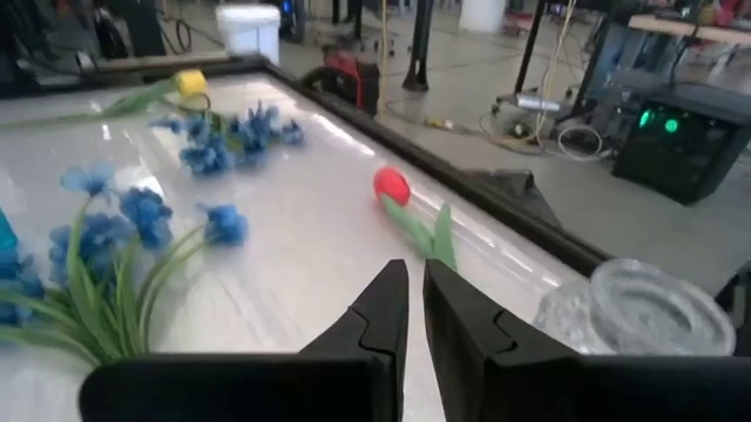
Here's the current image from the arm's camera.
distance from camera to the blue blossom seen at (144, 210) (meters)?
0.267 m
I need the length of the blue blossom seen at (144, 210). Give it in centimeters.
4.9 cm
